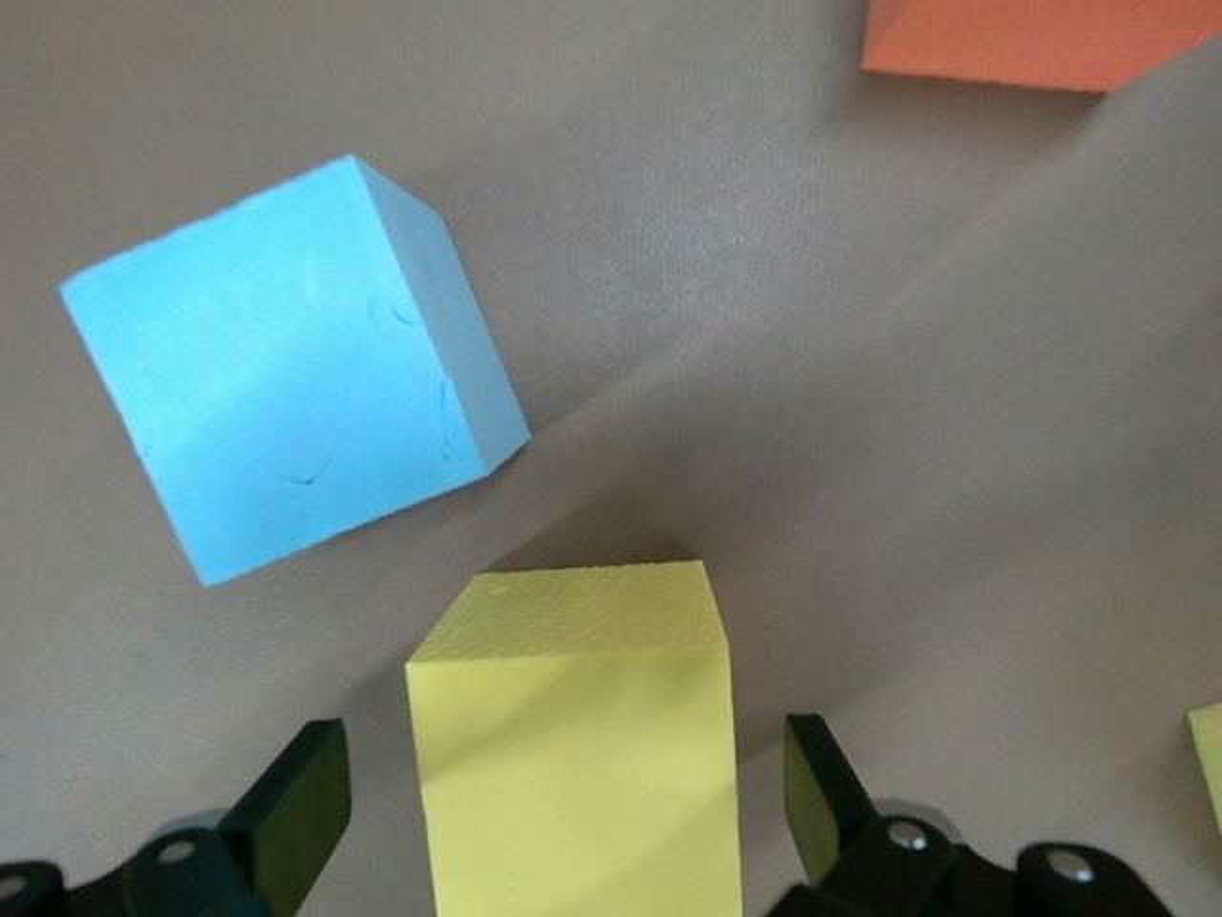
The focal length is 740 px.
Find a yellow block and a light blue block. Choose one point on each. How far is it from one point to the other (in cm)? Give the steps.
Yellow block: pixel (573, 726), depth ≈ 13.7 cm
Light blue block: pixel (287, 365), depth ≈ 13.1 cm
Difference in the image plane ≈ 8.3 cm
Depth difference = 13.7 - 13.1 = 0.6 cm
Distance = √(difference in the image plane² + depth difference²) = √(8.3² + 0.6²) = 8.3 cm
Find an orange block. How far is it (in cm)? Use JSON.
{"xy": [1032, 39], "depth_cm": 14.1}
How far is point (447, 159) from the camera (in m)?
0.18
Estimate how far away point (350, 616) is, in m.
0.20
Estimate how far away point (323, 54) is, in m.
0.18
